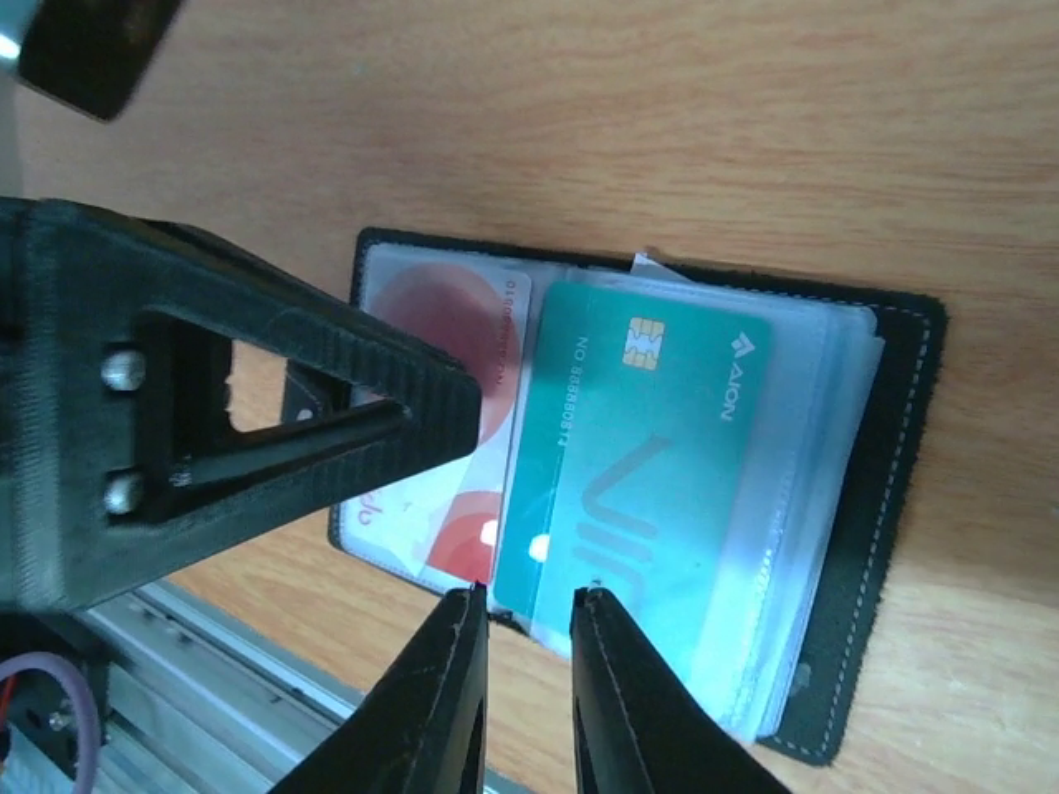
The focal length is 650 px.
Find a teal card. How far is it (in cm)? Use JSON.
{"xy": [646, 381], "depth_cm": 14.6}
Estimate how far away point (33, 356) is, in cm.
9.7
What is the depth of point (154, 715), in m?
0.283
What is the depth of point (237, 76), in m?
0.228
